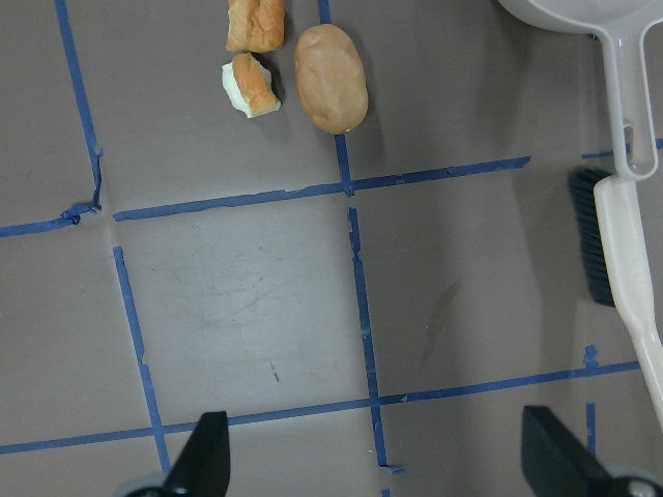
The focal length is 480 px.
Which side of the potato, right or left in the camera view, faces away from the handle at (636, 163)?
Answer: Left
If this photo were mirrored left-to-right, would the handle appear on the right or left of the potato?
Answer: Left
